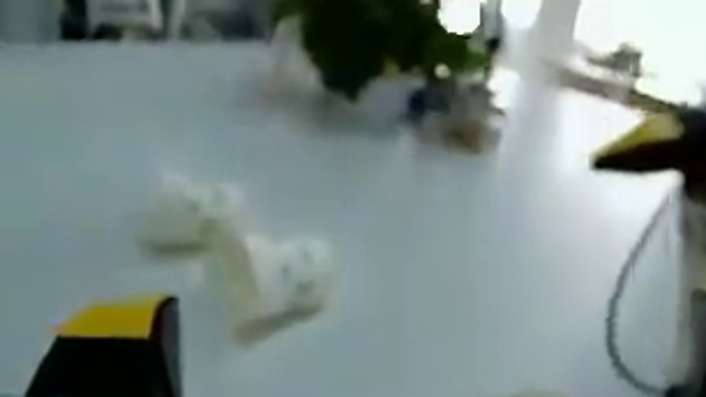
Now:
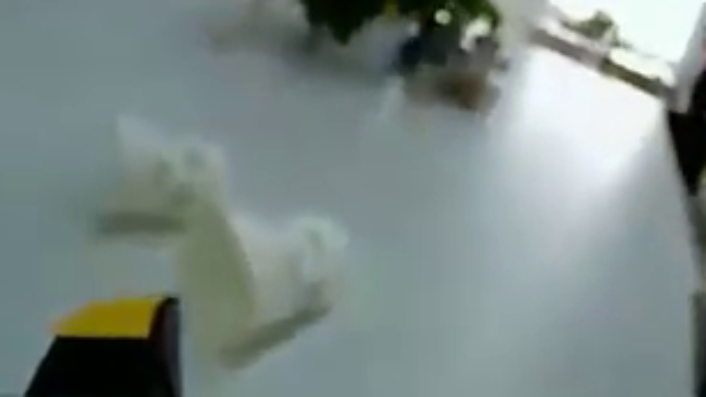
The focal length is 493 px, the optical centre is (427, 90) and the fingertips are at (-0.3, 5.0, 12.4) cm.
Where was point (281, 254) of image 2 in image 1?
[277, 263]
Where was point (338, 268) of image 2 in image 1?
[326, 272]
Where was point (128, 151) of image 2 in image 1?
[164, 195]
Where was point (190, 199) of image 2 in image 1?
[214, 233]
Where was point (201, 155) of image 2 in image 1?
[224, 194]
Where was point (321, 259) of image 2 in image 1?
[310, 264]
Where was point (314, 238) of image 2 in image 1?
[305, 249]
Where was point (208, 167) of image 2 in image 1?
[230, 203]
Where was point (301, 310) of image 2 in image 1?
[295, 308]
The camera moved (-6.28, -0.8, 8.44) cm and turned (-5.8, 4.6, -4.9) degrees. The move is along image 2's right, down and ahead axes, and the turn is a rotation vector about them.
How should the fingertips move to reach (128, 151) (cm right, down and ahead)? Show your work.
Match in image 1: (164, 195)
Lens distortion: too large to triangulate
Depth ≈ 24.9 cm
Right of the camera ≈ -17.6 cm
Down from the camera ≈ 3.5 cm
Offset = (right, down, depth) - fingertips = (-17.6, 3.5, 24.9) - (-0.3, 5.0, 12.4) = (-17.3, -1.5, 12.5) cm
Between the fingers? no
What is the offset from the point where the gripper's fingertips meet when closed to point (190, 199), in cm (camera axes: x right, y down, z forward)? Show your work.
Match in image 1: (214, 233)
Lens distortion: too large to triangulate
Depth ≈ 27.9 cm
Right of the camera ≈ -14.9 cm
Down from the camera ≈ 6.8 cm
Offset = (right, down, depth) - fingertips = (-14.9, 6.8, 27.9) - (-0.3, 5.0, 12.4) = (-14.6, 1.8, 15.5) cm
Between the fingers? no
